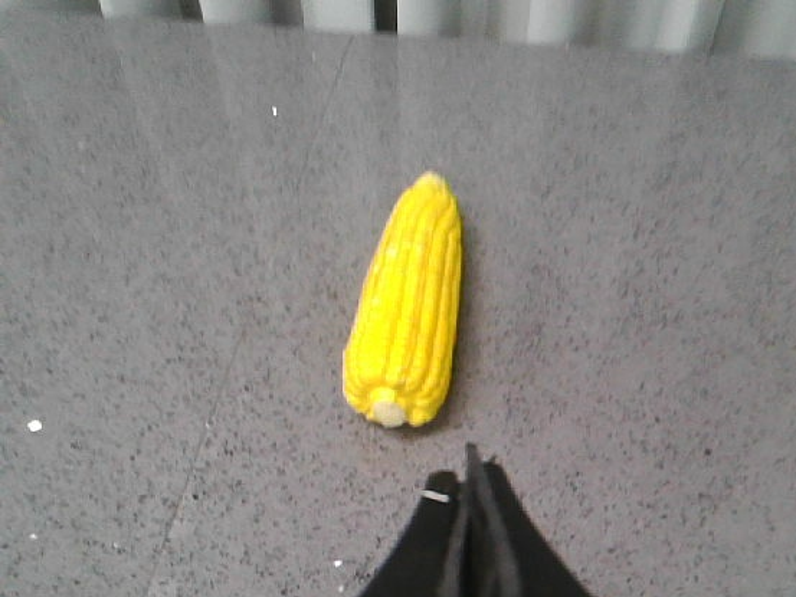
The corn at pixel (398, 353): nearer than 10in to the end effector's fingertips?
Yes.
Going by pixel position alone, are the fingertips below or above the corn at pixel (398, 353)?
Below.
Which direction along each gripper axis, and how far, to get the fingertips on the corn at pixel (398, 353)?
Left: 1.2in, then down: 2.0in, then forward: 7.6in.
